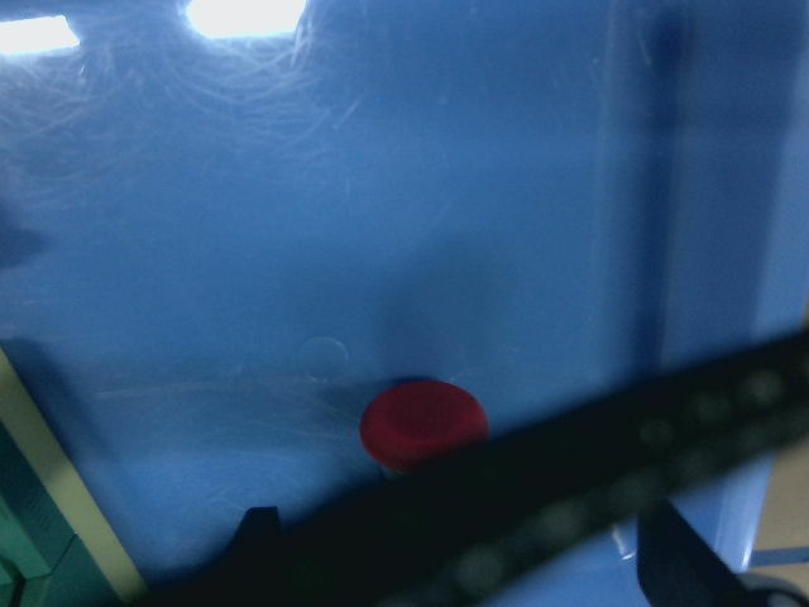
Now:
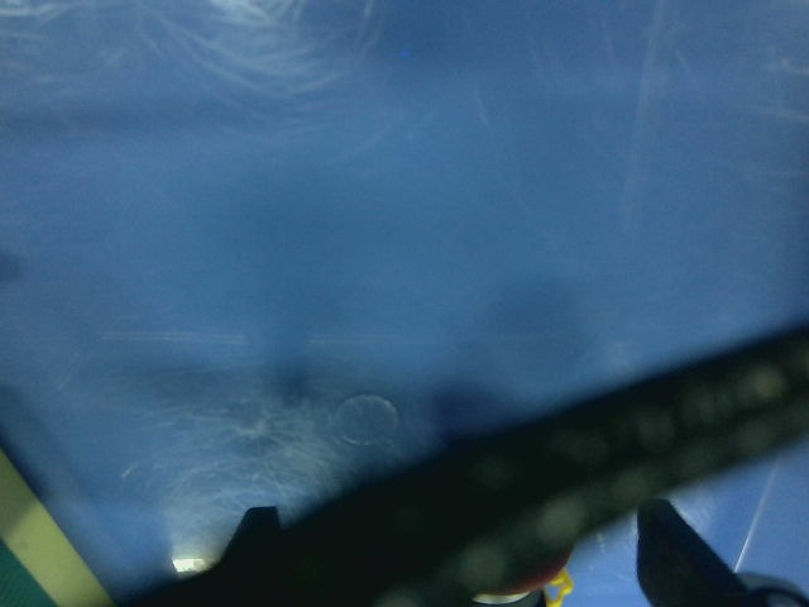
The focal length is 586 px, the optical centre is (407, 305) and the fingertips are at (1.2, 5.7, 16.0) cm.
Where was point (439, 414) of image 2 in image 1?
[378, 345]
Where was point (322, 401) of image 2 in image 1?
[286, 344]
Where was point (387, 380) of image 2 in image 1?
[336, 322]
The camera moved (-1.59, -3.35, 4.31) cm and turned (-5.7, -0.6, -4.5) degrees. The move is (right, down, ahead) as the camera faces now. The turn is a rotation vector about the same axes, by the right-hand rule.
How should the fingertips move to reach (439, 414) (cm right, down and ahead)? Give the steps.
Match in image 1: (378, 345)
Lens distortion: small
Corrected for the turn = (378, 345) rotated by (5.7, 0.6, 4.5) degrees = (383, 285)
Disparity in y = 285 − 414 = -129 px
Pixels from centre = 285 − 305 = -20 px
Depth = (focal length × move down − pixels from centre × move ahead) / disparity = (586 × (-3.35) − (-20) × 4.31) / (-129) = (-1963.1 − (-86.2)) / (-129) = -1876.9 / (-129) = 14.5 cm
Right of the camera = (x − centre x) × depth / focal length = (439 − 407) × 14.5 / 586 = 0.8 cm
Down from the camera = (y − centre y) × depth / focal length = (414 − 305) × 14.5 / 586 = 2.7 cm
Offset = (right, down, depth) − fingertips = (0.8, 2.7, 14.5) − (1.2, 5.7, 16.0) = (-0.4, -3.0, -1.5) cm
Between the fingers? no
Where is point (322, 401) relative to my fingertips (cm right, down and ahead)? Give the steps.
Match in image 1: (286, 344)
Lens distortion: small
Corrected for the turn = (286, 344) rotated by (5.7, 0.6, 4.5) degrees = (292, 276)
Disparity in y = 276 − 401 = -125 px
Pixels from centre = 276 − 305 = -29 px
Depth = (focal length × move down − pixels from centre × move ahead) / disparity = (586 × (-3.35) − (-29) × 4.31) / (-125) = (-1963.1 − (-124.99)) / (-125) = -1838.11 / (-125) = 14.7 cm
Right of the camera = (x − centre x) × depth / focal length = (322 − 407) × 14.7 / 586 = -2.1 cm
Down from the camera = (y − centre y) × depth / focal length = (401 − 305) × 14.7 / 586 = 2.4 cm
Offset = (right, down, depth) − fingertips = (-2.1, 2.4, 14.7) − (1.2, 5.7, 16.0) = (-3.3, -3.3, -1.3) cm
Between the fingers? no
